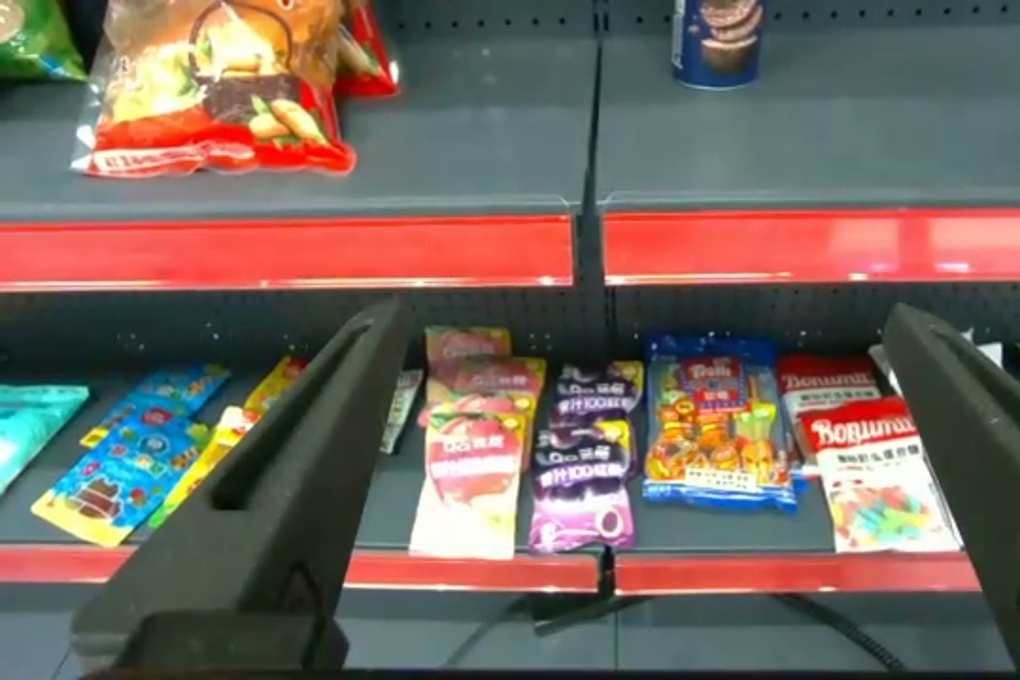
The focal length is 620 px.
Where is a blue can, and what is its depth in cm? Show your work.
Position in the image: (724, 59)
Edges: (673, 44), (758, 44)
Size in pixels = 758 − 673 = 85 px
Real size ≈ 6.1 cm
Depth = focal length × real size / size in pixels = 620 × 6.1 / 85 = 44.5 cm
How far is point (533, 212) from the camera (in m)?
0.343
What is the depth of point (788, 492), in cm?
63.0
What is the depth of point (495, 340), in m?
0.787
